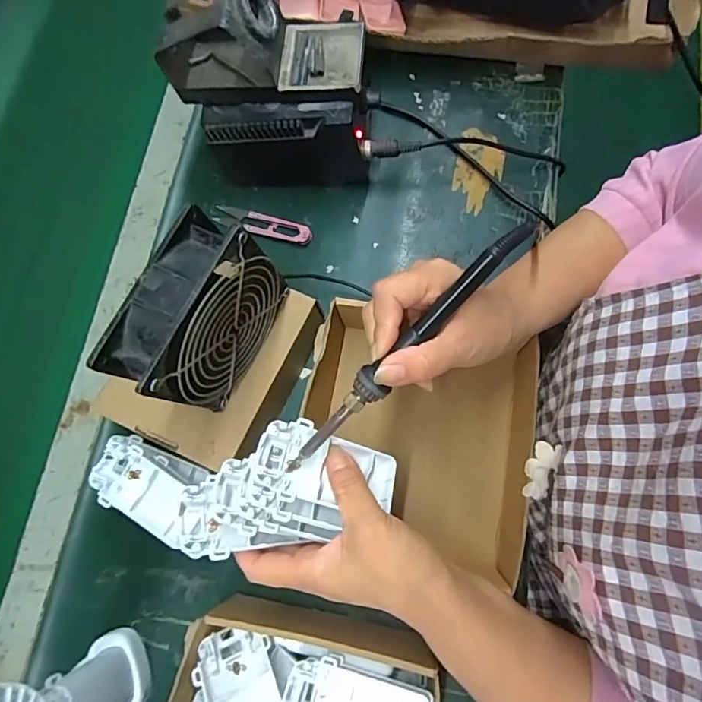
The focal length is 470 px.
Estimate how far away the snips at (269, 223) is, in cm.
47.6
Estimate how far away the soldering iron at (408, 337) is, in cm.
29.1
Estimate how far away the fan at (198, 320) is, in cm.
33.8
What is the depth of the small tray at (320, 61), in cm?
41.1
